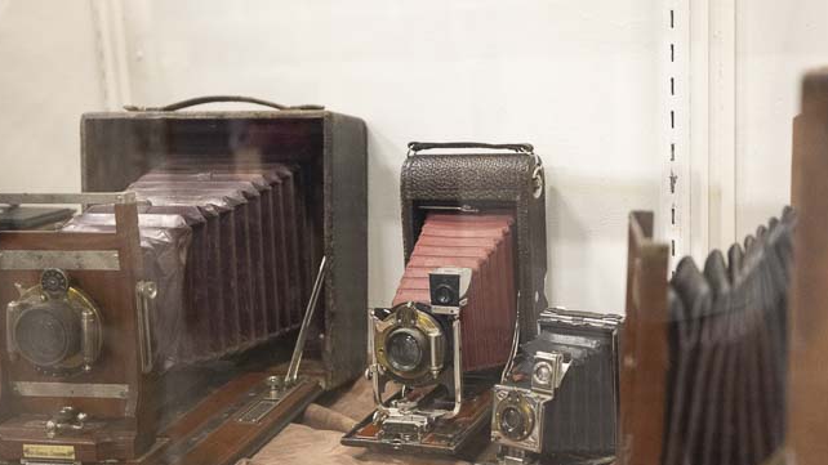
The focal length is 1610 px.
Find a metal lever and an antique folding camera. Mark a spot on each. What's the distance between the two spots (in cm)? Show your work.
Metal lever: pixel (305, 326), depth ≈ 139.5 cm
Antique folding camera: pixel (454, 298), depth ≈ 120.7 cm
Gap in the image plane ≈ 12.8 cm
Depth gap = 139.5 - 120.7 = 18.8 cm
Total distance = √(gap in the image plane² + depth gap²) = √(12.8² + 18.8²) = 22.7 cm
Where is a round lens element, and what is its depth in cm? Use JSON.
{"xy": [48, 334], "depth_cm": 118.5}
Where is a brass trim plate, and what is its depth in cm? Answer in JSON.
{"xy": [58, 259], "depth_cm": 119.7}
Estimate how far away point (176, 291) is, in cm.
127.1
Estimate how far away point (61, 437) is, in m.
1.20
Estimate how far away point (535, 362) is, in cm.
114.1
